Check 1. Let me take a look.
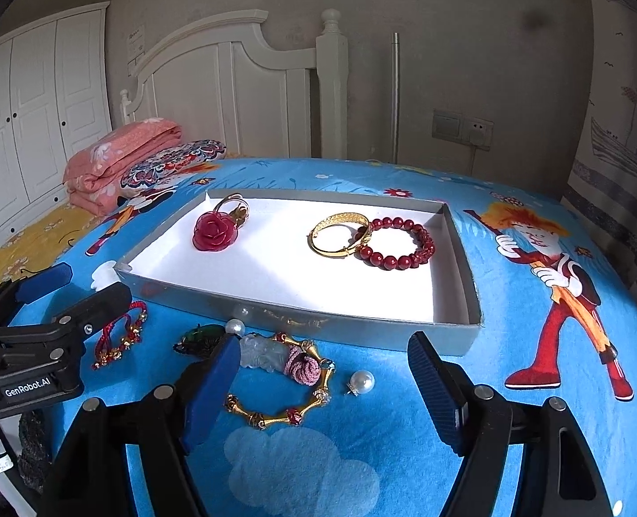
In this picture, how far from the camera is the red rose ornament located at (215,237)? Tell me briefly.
The red rose ornament located at (215,237) sits about 0.26 meters away.
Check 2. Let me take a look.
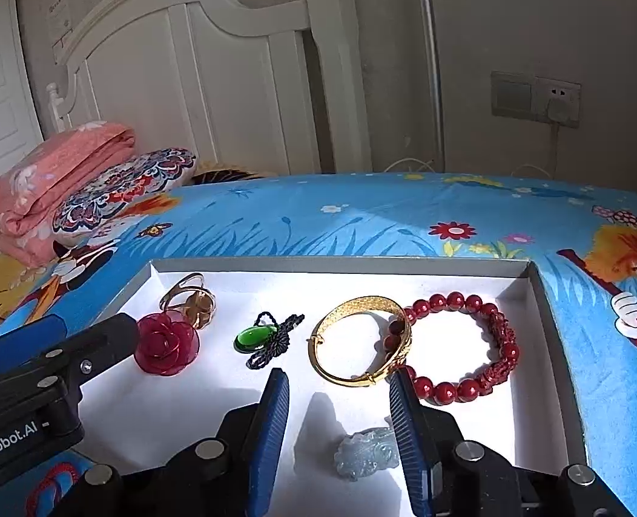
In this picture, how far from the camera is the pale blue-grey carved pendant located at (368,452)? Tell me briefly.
Estimated at 0.14 meters.
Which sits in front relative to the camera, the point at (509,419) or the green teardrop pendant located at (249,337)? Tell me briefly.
The point at (509,419) is closest.
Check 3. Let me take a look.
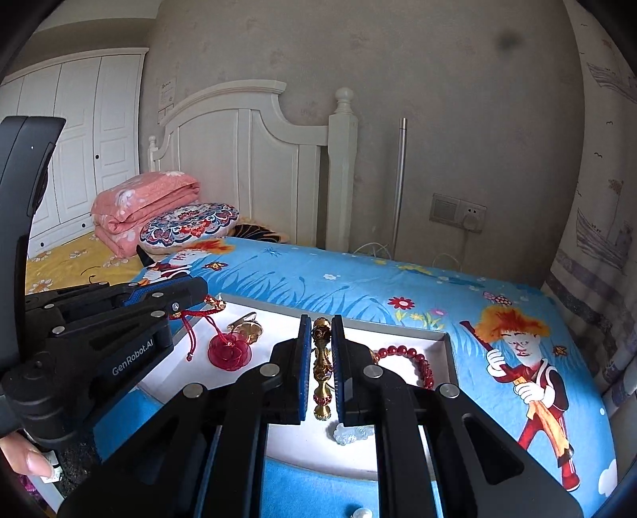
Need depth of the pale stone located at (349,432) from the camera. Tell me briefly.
0.17 meters, roughly.
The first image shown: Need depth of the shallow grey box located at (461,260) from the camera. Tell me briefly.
Its depth is about 0.20 meters.
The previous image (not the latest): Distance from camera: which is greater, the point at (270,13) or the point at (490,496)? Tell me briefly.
The point at (270,13) sits farther back.
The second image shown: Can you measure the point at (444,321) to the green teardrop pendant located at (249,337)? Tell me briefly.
About 0.12 meters.
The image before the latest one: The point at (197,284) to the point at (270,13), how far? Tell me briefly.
Around 0.68 meters.
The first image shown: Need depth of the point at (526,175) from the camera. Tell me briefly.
0.58 meters or so.
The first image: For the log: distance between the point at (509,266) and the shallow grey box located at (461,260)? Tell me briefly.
About 0.08 meters apart.
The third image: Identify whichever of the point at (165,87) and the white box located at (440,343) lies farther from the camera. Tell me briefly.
The more distant is the point at (165,87).
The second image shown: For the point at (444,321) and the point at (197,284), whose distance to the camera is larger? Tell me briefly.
Looks like the point at (197,284).
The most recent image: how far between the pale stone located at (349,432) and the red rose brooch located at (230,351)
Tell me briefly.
I get 0.14 meters.
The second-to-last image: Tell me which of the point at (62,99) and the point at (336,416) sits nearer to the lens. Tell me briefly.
It's the point at (336,416).
